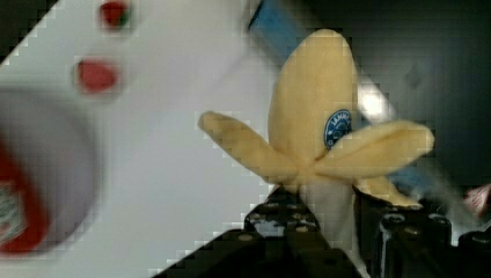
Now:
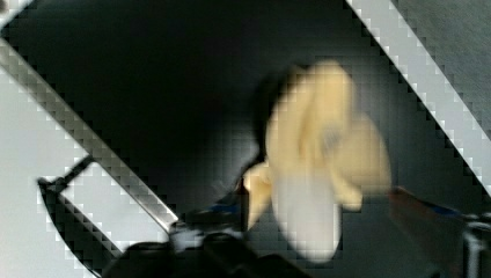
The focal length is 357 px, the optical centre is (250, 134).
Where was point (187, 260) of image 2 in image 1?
on the gripper
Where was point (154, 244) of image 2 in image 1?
on the gripper
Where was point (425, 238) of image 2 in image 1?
on the gripper
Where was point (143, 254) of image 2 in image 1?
on the gripper
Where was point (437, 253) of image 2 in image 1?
on the gripper
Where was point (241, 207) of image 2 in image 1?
on the gripper
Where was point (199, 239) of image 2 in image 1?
on the gripper
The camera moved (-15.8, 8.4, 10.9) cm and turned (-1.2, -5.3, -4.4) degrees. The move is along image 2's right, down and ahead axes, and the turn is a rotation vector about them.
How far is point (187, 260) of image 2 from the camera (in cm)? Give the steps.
Match in image 1: it moves with the camera, so can't triangulate
Estimated depth ≈ 10.4 cm
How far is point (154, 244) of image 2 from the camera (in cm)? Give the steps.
Match in image 1: it moves with the camera, so can't triangulate
Estimated depth ≈ 10.3 cm
